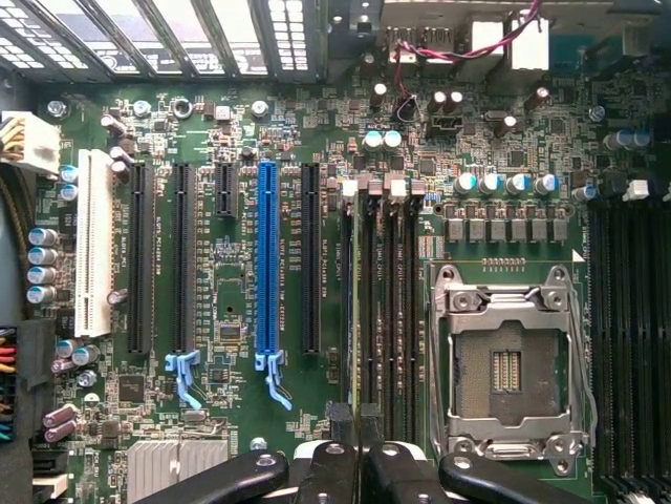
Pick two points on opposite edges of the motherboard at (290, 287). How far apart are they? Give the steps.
True size ≈ 27.6 cm
Opposite edges: (30, 288), (591, 286)
Size in the image = √((591 − 30)² + (288 − 286)²) = 561 px
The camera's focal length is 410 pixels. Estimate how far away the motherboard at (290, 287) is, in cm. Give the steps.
Distance from the camera = focal length × true size ÷ size in the image = 410 × 27.6 ÷ 561 = 20.2 cm
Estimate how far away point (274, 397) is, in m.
0.190
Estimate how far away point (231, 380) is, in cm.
20.3
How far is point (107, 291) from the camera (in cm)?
19.7
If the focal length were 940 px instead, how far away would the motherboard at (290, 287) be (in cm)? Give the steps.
Distance from the camera = focal length × true size ÷ size in the image = 940 × 27.6 ÷ 561 = 46.2 cm
